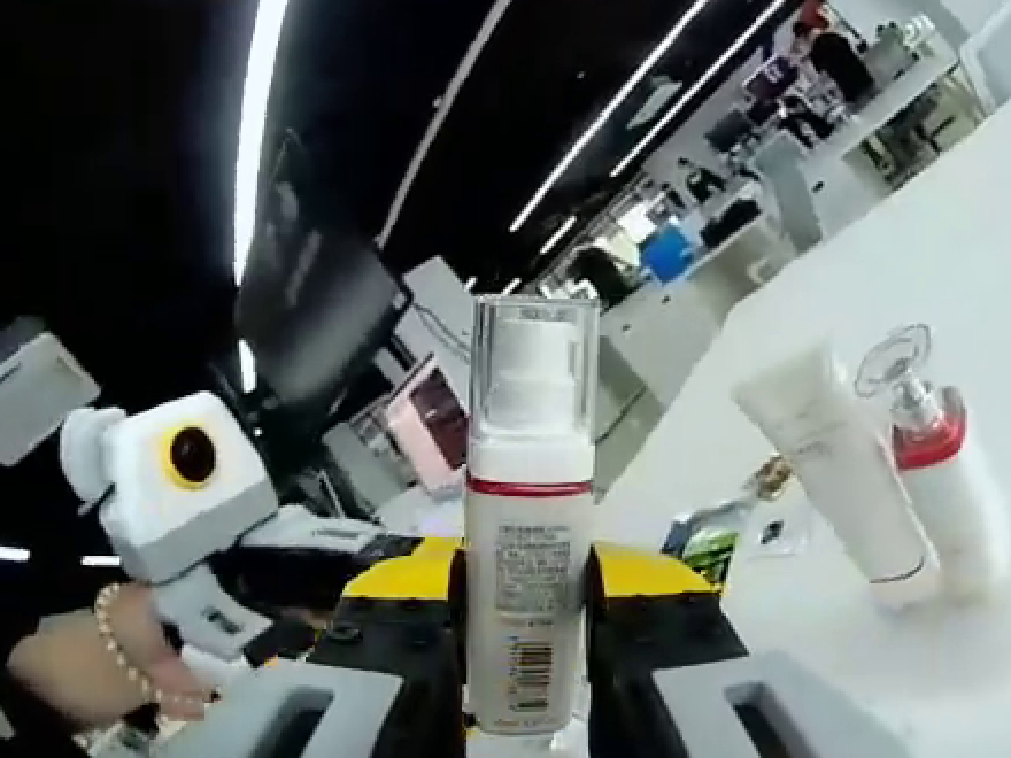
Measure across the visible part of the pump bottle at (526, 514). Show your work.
Actual size ~ 2.8 cm
Edges: (464, 513), (593, 517)
Size in the image = sqrt((593 - 464)**2 + (517 - 513)**2) = 129 px
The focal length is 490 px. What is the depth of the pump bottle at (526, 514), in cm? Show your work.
Depth = focal length * actual size / size in the image = 490 * 2.8 / 129 = 10.6 cm
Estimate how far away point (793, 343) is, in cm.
69.4
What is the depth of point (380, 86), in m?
2.660
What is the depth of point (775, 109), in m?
4.278
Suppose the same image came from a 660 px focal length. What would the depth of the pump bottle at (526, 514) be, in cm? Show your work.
Depth = focal length * actual size / size in the image = 660 * 2.8 / 129 = 14.3 cm
